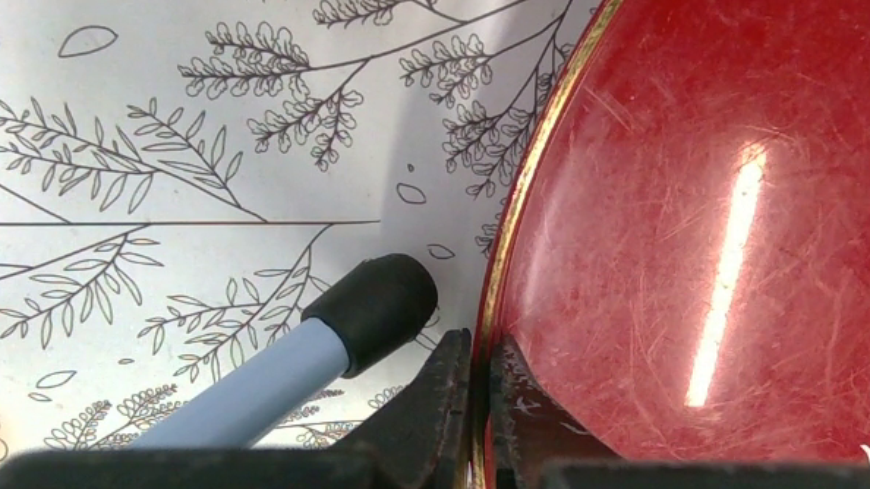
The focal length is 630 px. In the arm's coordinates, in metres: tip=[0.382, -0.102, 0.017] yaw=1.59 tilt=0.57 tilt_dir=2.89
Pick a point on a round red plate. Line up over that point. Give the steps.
Round red plate: pixel (801, 249)
Where the gripper would land: (476, 338)
Offset right in the picture ≈ 0.080 m
Offset up in the picture ≈ 0.020 m
Picture right, in the arm's axes = (cos(yaw), sin(yaw)) = (cos(1.59), sin(1.59)) = (-0.019, 1.000)
Picture up, in the arm's axes = (-sin(yaw), cos(yaw)) = (-1.000, -0.019)
Move = offset right × picture right + offset up × picture up = 0.080 × (-0.019, 1.000) + 0.020 × (-1.000, -0.019) = (-0.022, 0.080) m
Goal = tip + move = (0.382, -0.102) + (-0.022, 0.080) = (0.360, -0.022) m
Length of the move = √((-0.022)² + 0.080²) = 0.083 m
Lined up already (within 0.02 m)? 0.083 ≥ 0.02, so no
